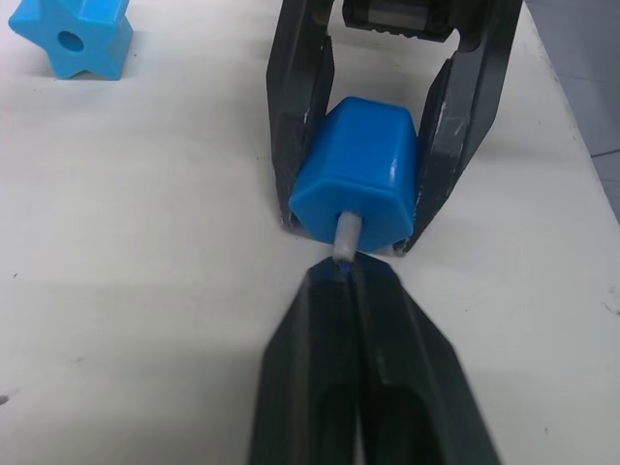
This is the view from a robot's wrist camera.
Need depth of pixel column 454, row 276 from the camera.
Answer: It's roughly 0.109 meters from the lens.
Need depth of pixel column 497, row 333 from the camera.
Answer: It's roughly 0.102 meters from the lens.
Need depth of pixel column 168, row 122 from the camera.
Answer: It's roughly 0.133 meters from the lens.
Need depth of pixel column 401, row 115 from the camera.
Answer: It's roughly 0.105 meters from the lens.
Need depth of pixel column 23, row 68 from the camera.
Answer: It's roughly 0.145 meters from the lens.
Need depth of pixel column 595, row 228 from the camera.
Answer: It's roughly 0.122 meters from the lens.
